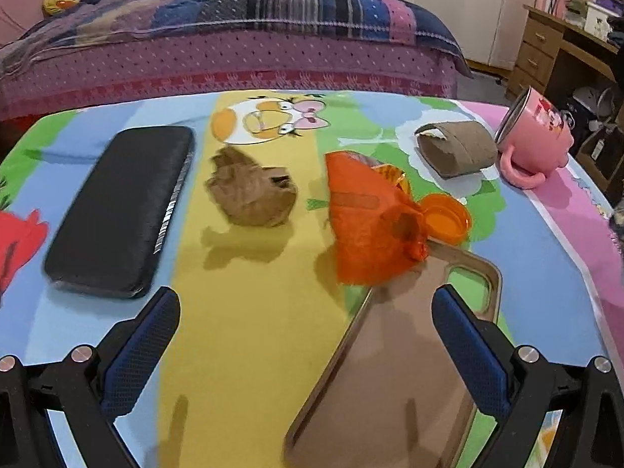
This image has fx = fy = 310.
### How far is the orange plastic bag from where the picture was taken? Give it in centimeters. No need to be exact. Leave out the unit.
15

### teleop here, will the orange plastic bag fit between the pads at 3.9 centimeters open? Reply YES or NO.
NO

### I'd like the distance from the camera to the brown phone case at pixel [383, 426]. Give it in centimeters. No need to be exact. Leave out the unit.
11

